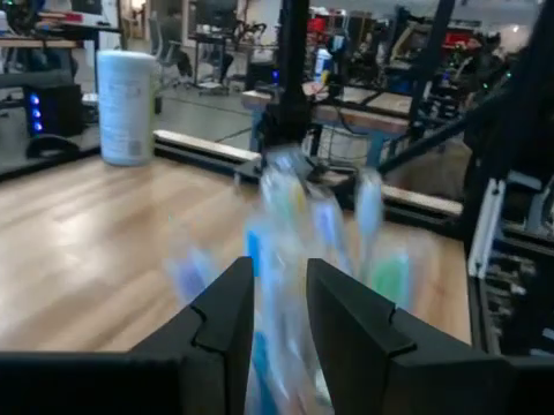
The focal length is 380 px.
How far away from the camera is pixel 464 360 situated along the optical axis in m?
0.043

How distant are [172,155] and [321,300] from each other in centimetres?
79.9

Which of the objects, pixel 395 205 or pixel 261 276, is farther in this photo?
pixel 395 205

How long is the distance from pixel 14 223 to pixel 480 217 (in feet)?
2.297

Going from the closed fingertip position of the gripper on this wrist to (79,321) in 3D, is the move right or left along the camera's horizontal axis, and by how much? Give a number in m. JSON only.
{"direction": "left", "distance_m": 0.200}

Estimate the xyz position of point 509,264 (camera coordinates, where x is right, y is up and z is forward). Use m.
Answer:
(0.381, -0.094, 0.644)

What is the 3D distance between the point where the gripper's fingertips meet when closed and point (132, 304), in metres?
0.334

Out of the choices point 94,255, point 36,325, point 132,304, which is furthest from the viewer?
point 94,255

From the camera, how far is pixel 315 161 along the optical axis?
832 millimetres

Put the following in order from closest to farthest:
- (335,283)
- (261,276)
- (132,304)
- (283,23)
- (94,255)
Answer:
(335,283) < (261,276) < (132,304) < (94,255) < (283,23)

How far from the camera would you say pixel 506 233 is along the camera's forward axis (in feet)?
2.154

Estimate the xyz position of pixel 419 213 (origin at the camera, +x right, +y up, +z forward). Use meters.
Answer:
(0.257, -0.012, 0.703)

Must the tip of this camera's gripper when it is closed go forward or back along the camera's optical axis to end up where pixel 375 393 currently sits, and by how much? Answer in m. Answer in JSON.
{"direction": "back", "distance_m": 0.047}

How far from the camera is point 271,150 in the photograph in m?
0.722

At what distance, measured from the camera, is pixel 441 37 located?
1656 millimetres

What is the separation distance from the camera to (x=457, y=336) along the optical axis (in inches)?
17.10

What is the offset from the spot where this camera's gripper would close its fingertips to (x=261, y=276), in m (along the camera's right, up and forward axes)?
(-0.009, -0.014, 0.076)

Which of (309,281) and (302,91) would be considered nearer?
(309,281)

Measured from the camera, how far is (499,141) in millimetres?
586

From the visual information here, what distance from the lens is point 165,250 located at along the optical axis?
0.498 metres

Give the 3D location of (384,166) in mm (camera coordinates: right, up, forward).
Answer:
(183, 70, 659)

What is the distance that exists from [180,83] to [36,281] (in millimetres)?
5109

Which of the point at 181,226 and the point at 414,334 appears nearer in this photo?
the point at 414,334

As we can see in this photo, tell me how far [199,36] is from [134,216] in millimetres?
4875

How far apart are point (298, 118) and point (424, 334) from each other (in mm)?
652

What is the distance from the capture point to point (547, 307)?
2.082 ft

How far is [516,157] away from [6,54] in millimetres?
4359
